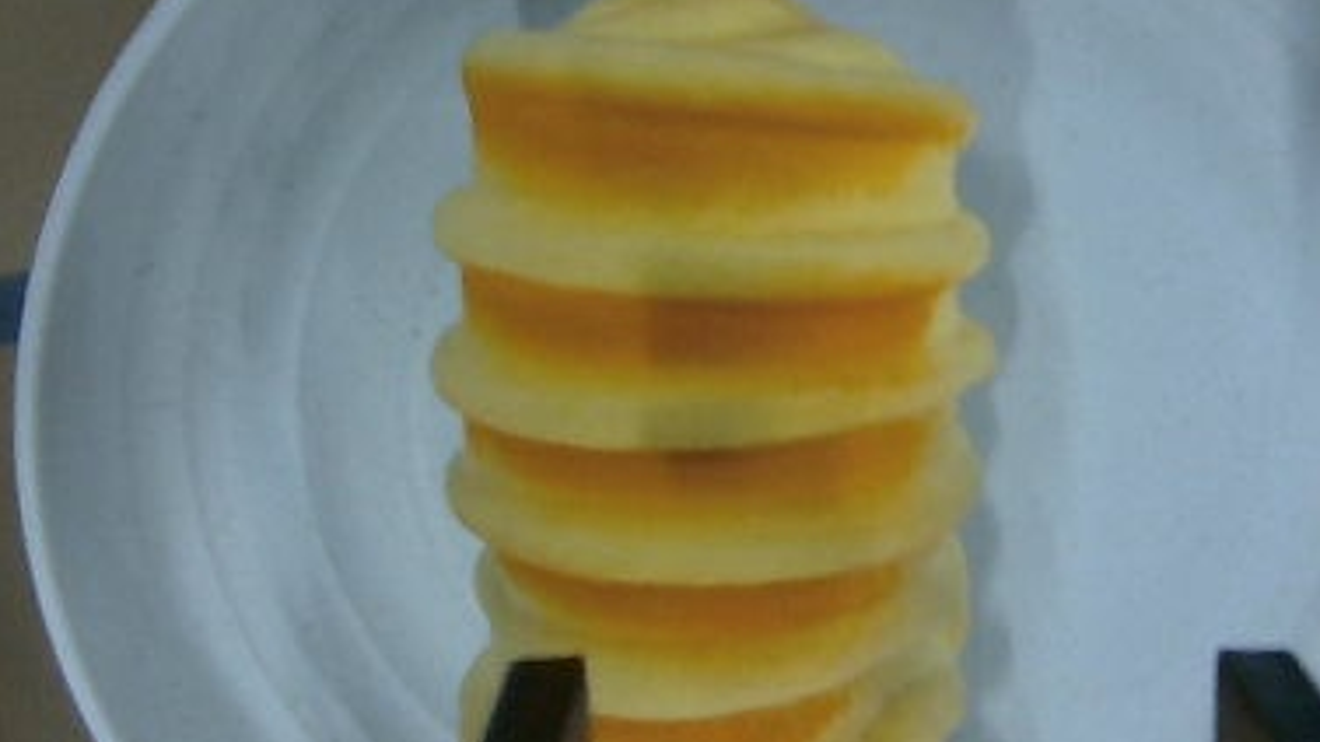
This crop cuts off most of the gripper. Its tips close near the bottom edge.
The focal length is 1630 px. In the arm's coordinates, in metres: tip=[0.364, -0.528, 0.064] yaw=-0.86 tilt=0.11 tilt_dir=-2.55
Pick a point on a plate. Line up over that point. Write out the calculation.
Plate: at (1318, 404)
Where the gripper would land: (883, 596)
Gap right in the picture ≈ 0.062 m
Gap up in the picture ≈ 0.007 m
Picture right, in the arm's axes = (cos(yaw), sin(yaw)) = (cos(-0.86), sin(-0.86)) = (0.652, -0.758)
Picture up, in the arm's axes = (-sin(yaw), cos(yaw)) = (0.758, 0.652)
Move = gap right · picture right + gap up · picture up = 0.062 · (0.652, -0.758) + 0.007 · (0.758, 0.652) = (0.046, -0.042) m
Target = tip + move = (0.364, -0.528) + (0.046, -0.042) = (0.410, -0.570) m
Length of the move = √(0.046² + (-0.042)²) = 0.062 m
Lined up before moving (within 0.02 m)? 0.062 ≥ 0.02, so no
